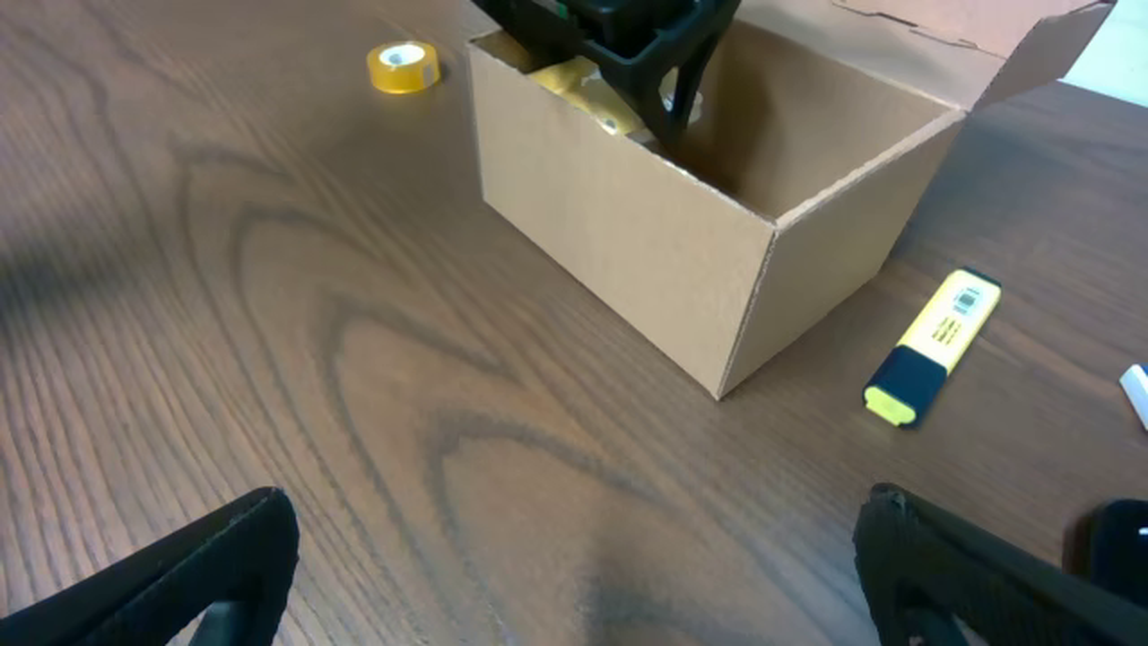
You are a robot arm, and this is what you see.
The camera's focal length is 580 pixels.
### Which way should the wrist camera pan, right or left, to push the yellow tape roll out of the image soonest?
right

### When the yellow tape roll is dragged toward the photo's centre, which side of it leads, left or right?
right

